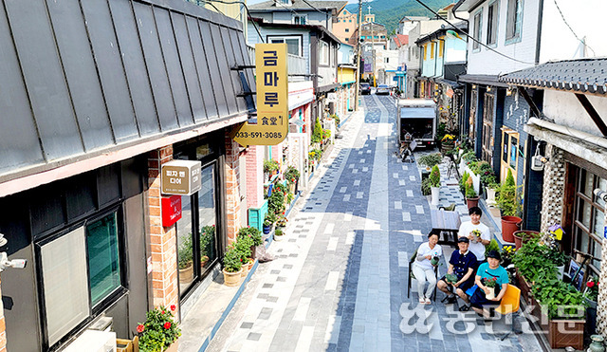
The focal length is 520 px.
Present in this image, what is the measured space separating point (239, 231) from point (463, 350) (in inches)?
208

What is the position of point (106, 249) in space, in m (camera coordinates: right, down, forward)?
(-2.51, 0.93, 6.66)

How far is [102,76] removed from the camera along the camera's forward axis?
18.4 feet

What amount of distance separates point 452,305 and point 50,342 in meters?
6.90

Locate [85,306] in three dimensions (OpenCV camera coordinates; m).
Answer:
(-2.58, 1.55, 6.19)

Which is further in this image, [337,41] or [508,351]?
[337,41]

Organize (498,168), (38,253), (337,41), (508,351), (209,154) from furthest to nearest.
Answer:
1. (337,41)
2. (498,168)
3. (209,154)
4. (508,351)
5. (38,253)

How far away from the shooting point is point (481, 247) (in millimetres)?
10320

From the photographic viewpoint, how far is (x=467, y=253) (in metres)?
9.66

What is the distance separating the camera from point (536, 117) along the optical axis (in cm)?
1158

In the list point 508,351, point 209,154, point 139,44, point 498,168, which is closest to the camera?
point 139,44

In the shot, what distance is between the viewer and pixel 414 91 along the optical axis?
5188cm

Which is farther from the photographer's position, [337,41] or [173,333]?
[337,41]

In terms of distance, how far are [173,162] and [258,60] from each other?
2.85 metres

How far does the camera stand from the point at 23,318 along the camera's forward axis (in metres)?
5.06

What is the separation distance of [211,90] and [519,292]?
6.05 metres

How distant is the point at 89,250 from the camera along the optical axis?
627 centimetres

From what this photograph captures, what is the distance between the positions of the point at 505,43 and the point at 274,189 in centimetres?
759

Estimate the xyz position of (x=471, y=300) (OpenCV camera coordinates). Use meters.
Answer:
(2.92, 2.16, 9.05)

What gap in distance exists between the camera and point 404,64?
63781mm

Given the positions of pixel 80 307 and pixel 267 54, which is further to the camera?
pixel 267 54

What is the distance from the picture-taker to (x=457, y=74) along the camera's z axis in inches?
992

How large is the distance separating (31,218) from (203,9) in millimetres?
5155
